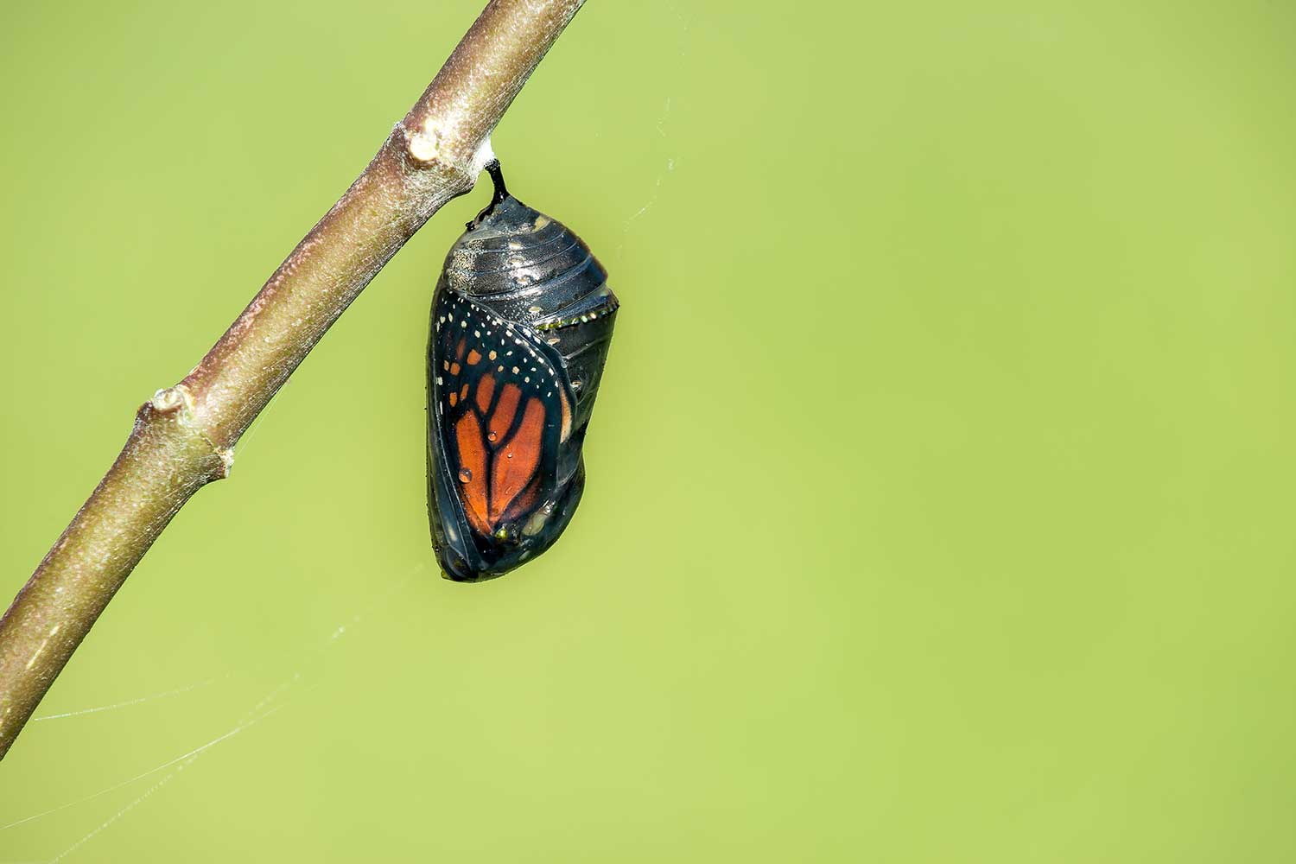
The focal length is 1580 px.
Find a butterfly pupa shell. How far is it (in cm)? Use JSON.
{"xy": [510, 385], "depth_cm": 11.0}
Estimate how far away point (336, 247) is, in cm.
7.8
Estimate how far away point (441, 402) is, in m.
0.112
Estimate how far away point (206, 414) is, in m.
0.078
